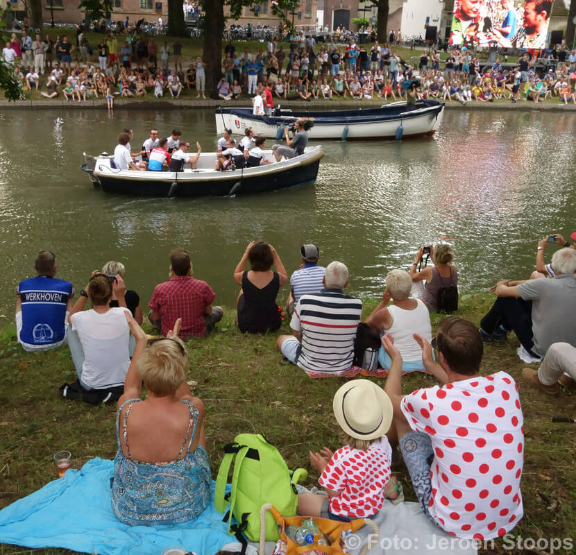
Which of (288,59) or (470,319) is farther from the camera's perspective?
(288,59)

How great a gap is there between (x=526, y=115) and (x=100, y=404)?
2694cm

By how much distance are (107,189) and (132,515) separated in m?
10.4

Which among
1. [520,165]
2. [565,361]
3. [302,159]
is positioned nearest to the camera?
[565,361]

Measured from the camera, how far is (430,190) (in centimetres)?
1356

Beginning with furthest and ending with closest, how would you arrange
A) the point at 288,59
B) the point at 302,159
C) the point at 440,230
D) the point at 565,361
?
the point at 288,59
the point at 302,159
the point at 440,230
the point at 565,361

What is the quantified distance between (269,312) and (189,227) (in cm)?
545

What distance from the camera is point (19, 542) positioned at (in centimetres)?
300

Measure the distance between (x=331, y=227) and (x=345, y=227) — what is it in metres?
0.28

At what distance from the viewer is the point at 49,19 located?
42219 millimetres

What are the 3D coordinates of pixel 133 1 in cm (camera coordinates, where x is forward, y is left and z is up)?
(4659, 1252, 2242)

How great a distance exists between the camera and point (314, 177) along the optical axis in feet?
45.1

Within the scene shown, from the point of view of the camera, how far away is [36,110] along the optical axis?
2234 centimetres

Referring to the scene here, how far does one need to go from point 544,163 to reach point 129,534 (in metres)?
16.4

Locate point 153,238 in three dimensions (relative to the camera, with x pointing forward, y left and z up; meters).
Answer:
(10.30, 2.41, 0.69)

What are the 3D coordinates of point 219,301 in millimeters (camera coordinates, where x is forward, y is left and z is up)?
(8070, 960, -336)

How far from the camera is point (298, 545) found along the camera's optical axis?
9.16ft

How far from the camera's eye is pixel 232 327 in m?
6.16

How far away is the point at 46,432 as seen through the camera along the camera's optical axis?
13.6ft

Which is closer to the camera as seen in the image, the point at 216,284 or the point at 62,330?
the point at 62,330

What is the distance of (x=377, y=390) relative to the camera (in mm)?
3076

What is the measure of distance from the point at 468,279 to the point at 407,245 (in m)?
1.59
